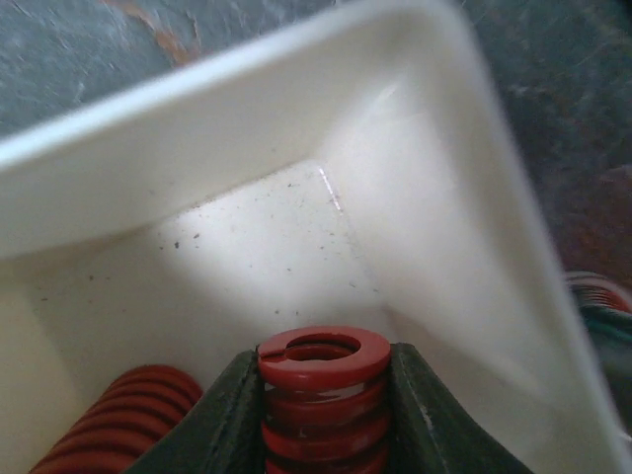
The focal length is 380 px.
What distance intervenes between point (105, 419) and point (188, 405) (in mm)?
20

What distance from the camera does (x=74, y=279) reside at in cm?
10.7

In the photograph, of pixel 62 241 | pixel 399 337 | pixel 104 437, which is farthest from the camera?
pixel 399 337

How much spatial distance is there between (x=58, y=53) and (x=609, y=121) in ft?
0.590

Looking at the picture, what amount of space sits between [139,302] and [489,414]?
122 millimetres

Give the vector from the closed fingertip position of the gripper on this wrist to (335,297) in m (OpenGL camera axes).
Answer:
(0.006, 0.014, -0.022)

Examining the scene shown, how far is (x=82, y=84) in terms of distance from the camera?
10.6cm

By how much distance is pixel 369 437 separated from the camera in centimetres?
7.6

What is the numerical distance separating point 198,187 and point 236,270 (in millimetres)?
26

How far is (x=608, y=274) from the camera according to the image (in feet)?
0.456

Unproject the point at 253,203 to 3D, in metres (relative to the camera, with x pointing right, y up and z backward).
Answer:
(-0.018, 0.009, -0.112)

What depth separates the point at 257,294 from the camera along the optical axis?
0.372 feet

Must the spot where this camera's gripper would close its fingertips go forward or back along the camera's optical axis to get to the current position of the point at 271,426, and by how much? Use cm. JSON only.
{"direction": "back", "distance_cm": 1.9}

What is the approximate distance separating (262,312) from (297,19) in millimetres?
89

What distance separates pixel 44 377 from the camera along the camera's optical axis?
0.105 meters

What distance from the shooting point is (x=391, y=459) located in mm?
79

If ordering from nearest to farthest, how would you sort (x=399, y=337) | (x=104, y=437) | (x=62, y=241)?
(x=104, y=437), (x=62, y=241), (x=399, y=337)

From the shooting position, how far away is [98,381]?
0.353 ft

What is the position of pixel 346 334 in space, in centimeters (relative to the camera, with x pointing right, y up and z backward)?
(0.8, -2.5, -9.6)

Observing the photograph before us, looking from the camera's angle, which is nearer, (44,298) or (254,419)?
(254,419)

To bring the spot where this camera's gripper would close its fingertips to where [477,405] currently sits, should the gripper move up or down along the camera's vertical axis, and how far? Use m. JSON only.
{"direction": "down", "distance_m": 0.026}

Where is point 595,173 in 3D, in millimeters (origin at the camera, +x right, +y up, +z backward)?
(102, 22, -136)

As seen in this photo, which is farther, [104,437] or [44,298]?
[44,298]

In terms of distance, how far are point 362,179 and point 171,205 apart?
0.058 meters

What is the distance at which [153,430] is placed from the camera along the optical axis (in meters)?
0.084

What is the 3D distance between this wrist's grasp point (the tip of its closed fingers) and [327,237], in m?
0.039
